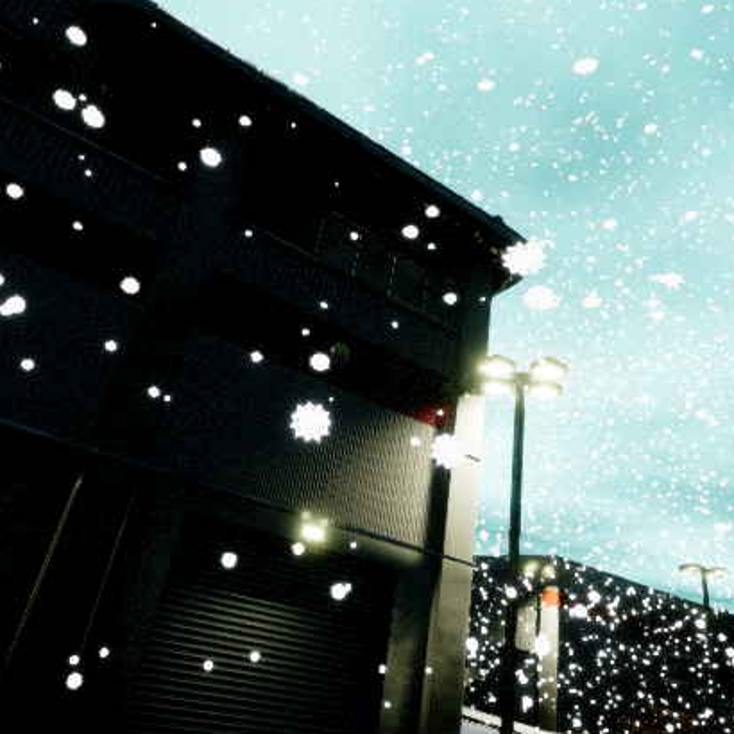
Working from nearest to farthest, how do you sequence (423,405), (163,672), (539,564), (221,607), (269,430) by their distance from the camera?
(163,672), (221,607), (269,430), (423,405), (539,564)

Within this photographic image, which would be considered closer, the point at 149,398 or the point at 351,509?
the point at 149,398

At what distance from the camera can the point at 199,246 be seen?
11.9m

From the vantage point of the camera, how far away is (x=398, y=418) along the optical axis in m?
14.1

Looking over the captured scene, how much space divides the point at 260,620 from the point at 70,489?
4411 millimetres

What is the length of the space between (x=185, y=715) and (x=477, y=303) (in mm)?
11976

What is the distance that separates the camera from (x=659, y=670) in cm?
4630

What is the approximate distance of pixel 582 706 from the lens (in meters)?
41.1

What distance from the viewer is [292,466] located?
12092 millimetres

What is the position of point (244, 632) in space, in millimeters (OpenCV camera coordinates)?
(-2379, 5014, 10973)

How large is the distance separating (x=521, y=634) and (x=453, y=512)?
35.0 m

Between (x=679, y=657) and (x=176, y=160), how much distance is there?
5361 cm

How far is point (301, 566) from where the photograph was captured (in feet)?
39.3

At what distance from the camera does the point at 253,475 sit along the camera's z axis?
37.8ft

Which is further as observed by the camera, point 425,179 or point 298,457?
point 425,179

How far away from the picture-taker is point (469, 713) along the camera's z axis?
39.6 metres

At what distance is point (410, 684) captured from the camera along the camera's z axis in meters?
12.4

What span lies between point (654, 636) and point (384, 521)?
4388 cm

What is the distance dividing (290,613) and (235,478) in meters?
2.92

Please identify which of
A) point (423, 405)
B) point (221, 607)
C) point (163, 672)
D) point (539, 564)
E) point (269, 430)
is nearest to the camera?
point (163, 672)

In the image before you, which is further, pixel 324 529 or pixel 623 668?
pixel 623 668

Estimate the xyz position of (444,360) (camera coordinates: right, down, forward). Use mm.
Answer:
(2001, -204, 15486)

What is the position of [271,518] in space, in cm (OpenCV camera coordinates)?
(-197, 300, 1152)
